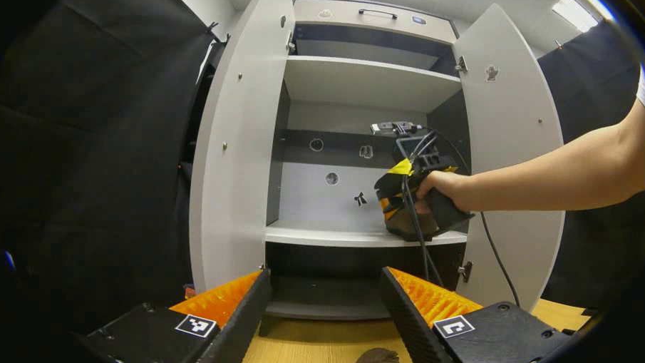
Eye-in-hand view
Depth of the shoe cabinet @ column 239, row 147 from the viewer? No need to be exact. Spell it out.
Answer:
three hundred millimetres
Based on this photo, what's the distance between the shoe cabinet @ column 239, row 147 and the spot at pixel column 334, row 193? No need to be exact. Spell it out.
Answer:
four hundred fifty-three millimetres
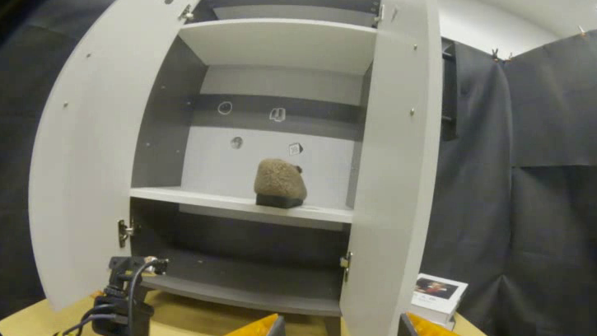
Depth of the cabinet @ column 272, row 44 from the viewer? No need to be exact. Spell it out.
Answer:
six hundred eleven millimetres
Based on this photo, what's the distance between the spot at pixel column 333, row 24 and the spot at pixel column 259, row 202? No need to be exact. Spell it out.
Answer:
four hundred fifty-six millimetres
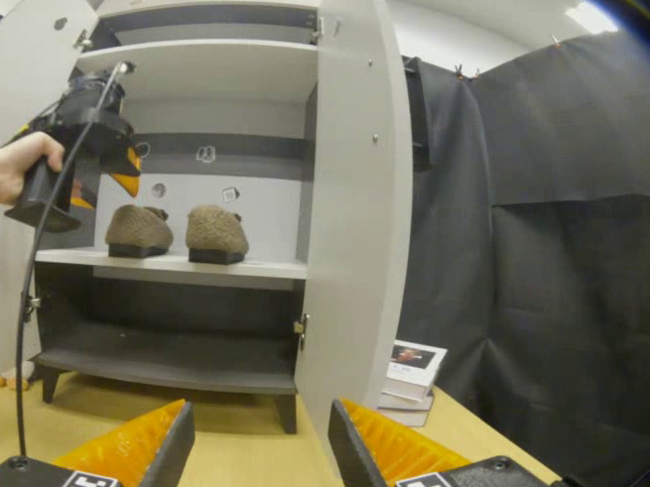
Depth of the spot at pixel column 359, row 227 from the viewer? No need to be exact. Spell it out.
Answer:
two hundred seventy-six millimetres
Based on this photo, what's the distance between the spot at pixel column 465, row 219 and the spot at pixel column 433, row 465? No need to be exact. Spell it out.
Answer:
one thousand one hundred fifty-one millimetres
